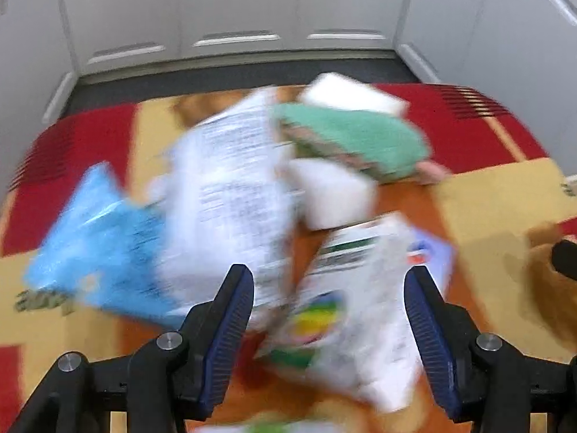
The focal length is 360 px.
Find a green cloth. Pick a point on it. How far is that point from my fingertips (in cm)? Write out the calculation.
Where the fingertips would meet: at (326, 282), depth ≈ 13.1 cm
Green cloth: at (379, 145), depth ≈ 25.7 cm
Ahead = object depth − fingertip depth = 25.7 − 13.1 = 12.6 cm
Right of the fingertips ≈ 3.8 cm
Down from the fingertips ≈ -6.7 cm
Total distance = √(ahead² + right² + down²) = √(12.6² + 3.8² + (-6.7)²) = 14.8 cm
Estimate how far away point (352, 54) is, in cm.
149.6
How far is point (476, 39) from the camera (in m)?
0.980
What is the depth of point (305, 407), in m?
0.176
